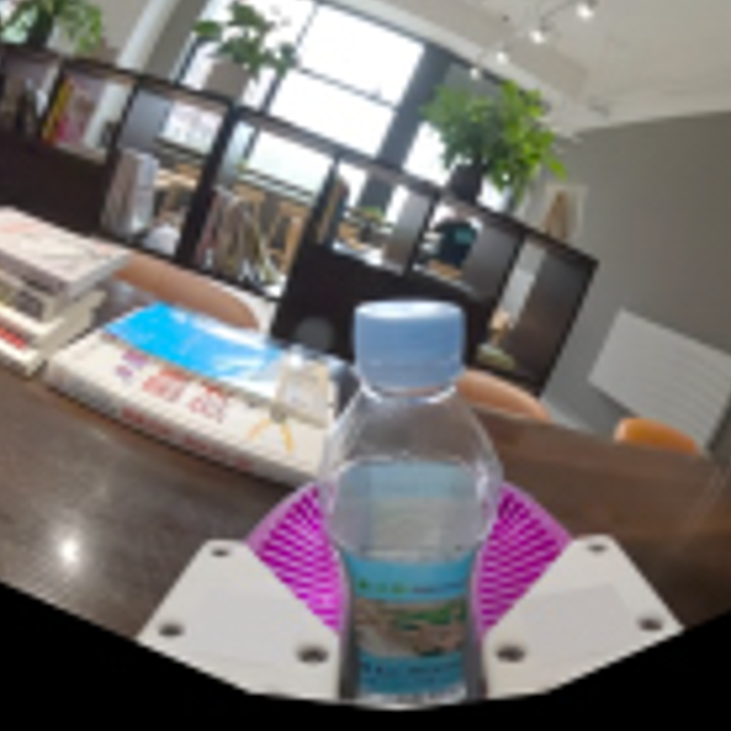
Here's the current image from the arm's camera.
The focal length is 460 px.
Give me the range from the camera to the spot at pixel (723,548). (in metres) 0.514m.
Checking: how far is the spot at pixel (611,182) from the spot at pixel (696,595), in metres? 4.955m.
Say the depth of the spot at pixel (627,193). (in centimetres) 391.3cm.
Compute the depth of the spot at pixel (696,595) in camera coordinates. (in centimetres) 38.3cm.
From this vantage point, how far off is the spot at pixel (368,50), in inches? 206.0in.
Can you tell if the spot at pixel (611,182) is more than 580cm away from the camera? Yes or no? No.
